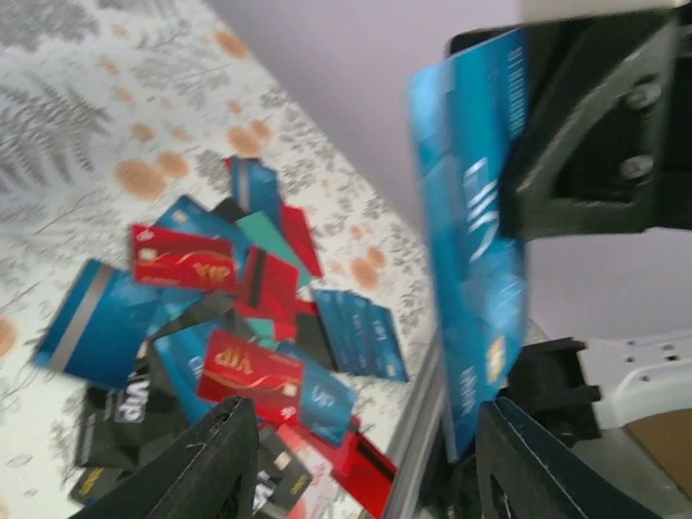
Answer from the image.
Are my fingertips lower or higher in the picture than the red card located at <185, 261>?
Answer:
The fingertips are lower in the picture.
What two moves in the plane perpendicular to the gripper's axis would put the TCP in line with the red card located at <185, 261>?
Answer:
In gripper coordinates, pointing the fingers straight at the red card located at <185, 261> calls for a shift of 0.144 m left and 0.099 m down.
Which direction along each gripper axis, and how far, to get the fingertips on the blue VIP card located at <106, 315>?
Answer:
It's 0.174 m left, 0.103 m down and 0.198 m forward.
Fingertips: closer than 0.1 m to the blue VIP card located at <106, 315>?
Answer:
no
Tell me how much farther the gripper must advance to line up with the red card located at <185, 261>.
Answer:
0.269 m.
